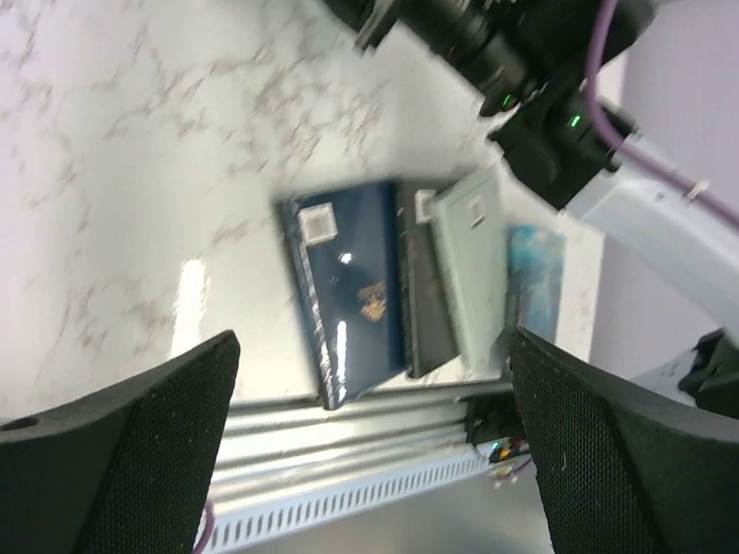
Is the cover at pixel column 468, row 224 farther than 900 mm from the gripper's fingertips by straight-line distance? True or false? -> False.
In the camera view, which way is the cover at pixel column 468, row 224 from the dark book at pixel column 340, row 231: left or right? -> right
i'm wondering: would 100 mm forward take the fingertips past the dark book? True or false? -> False.
